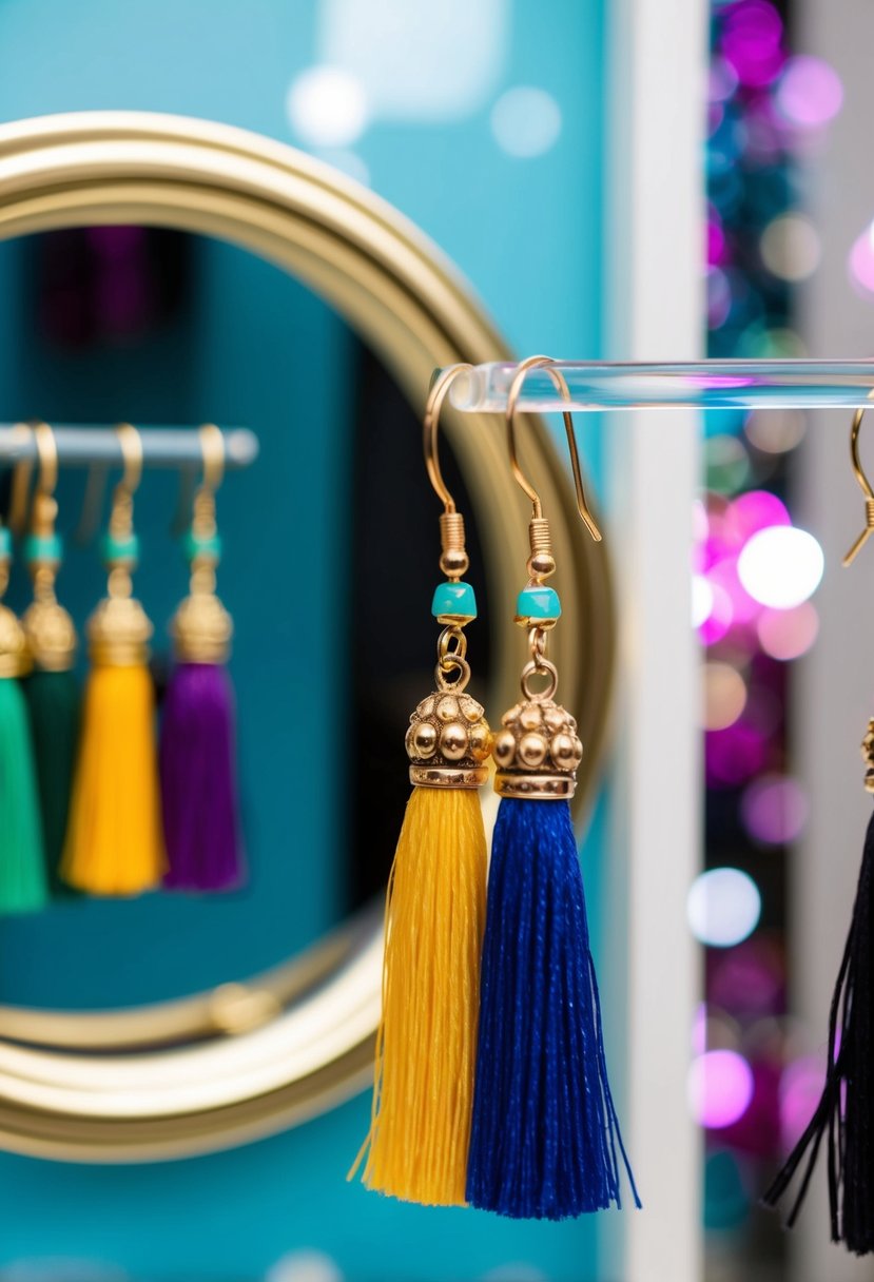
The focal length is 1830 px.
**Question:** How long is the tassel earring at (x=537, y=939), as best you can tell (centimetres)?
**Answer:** Around 8.4 centimetres long.

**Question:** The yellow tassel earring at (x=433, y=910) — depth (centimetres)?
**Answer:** Somewhere near 18.4 centimetres.

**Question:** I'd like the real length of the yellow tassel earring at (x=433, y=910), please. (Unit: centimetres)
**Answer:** Looks like 8.4 centimetres.

